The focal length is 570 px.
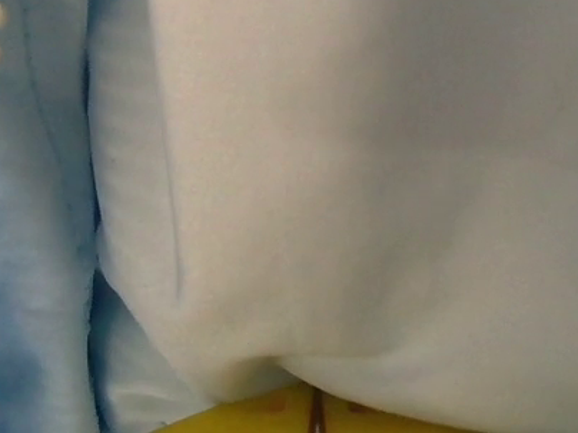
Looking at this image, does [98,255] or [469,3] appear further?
[98,255]

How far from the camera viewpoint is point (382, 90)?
0.061 metres

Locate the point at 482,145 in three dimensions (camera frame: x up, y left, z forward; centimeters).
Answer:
(0.8, -2.3, 6.4)

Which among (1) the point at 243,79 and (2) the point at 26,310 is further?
(2) the point at 26,310

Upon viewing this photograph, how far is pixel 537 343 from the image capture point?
6.5cm

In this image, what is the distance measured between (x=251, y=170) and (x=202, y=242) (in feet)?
0.039

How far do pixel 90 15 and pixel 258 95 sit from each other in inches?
1.15

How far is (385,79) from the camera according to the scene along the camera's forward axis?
61mm

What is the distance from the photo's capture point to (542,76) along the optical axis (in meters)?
0.062

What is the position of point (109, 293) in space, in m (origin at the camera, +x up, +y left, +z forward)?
(-0.013, 0.029, 0.094)

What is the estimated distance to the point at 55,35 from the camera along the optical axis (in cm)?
7.5

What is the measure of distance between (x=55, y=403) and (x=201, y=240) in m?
0.048

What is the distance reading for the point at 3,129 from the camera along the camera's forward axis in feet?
0.253

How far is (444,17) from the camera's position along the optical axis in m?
0.059

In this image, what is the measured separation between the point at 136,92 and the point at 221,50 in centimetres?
1.8

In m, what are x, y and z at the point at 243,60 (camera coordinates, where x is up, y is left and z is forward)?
(0.017, 0.005, 0.063)

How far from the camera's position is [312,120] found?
6.3 cm

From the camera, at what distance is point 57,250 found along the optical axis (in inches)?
3.44

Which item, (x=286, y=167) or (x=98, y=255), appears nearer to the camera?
(x=286, y=167)

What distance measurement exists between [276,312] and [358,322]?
0.010 metres
